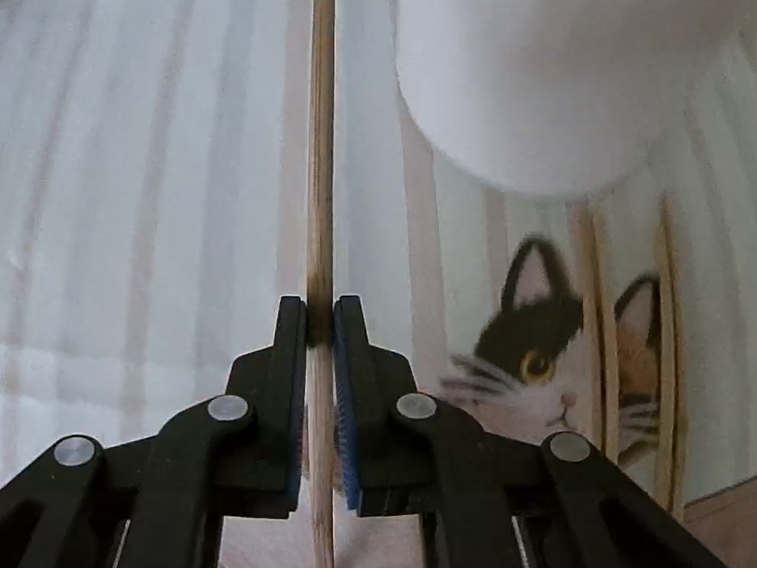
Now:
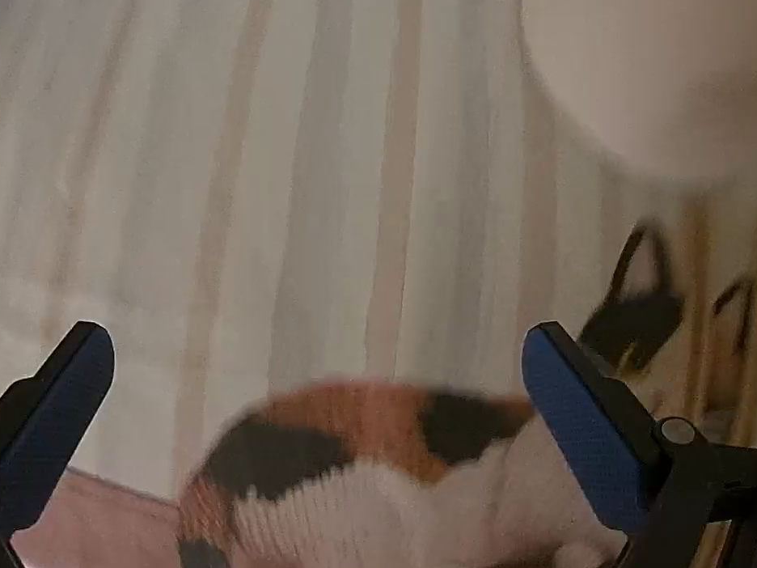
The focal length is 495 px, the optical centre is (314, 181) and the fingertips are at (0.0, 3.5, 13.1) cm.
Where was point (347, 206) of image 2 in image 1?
[250, 257]
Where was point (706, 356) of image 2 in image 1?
[612, 355]
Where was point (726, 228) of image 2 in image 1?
[620, 229]
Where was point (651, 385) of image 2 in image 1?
[557, 388]
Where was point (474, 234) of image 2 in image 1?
[366, 271]
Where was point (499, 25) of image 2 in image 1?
[381, 79]
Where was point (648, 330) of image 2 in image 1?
[545, 338]
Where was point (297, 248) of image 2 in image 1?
[209, 298]
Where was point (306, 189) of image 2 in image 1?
[214, 245]
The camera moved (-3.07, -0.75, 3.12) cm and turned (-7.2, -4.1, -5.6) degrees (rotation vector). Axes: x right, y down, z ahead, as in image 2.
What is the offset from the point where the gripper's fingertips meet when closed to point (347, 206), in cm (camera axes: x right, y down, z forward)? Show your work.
Same point in image 1: (250, 257)
Lens distortion: small
Corrected for the turn = (250, 257) rotated by (7.2, 4.1, 5.6) degrees = (282, 189)
Disparity in x = 282 − 347 = -65 px
Pixels from centre = 282 − 314 = -32 px
Depth = (focal length × move right − pixels from centre × move ahead) ÷ disparity = (495 × (-3.07) − (-32) × 3.12) ÷ (-65) = (-1519.65 − (-99.84)) ÷ (-65) = -1419.81 ÷ (-65) = 21.8 cm
Right of the camera = (x − centre x) × depth ÷ focal length = (347 − 314) × 21.8 ÷ 495 = 1.5 cm
Down from the camera = (y − centre y) × depth ÷ focal length = (206 − 181) × 21.8 ÷ 495 = 1.1 cm
Offset = (right, down, depth) − fingertips = (1.5, 1.1, 21.8) − (0.0, 3.5, 13.1) = (1.5, -2.4, 8.7) cm
Would the fingertips close on that exact spot? no
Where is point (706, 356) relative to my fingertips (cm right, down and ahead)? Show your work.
Same point in image 1: (612, 355)
Lens distortion: too large to triangulate
Depth ≈ 16.6 cm
Right of the camera ≈ 18.2 cm
Down from the camera ≈ 8.2 cm
Offset = (right, down, depth) − fingertips = (18.2, 8.2, 16.6) − (0.0, 3.5, 13.1) = (18.2, 4.7, 3.5) cm
Would the fingertips close on that exact spot? no
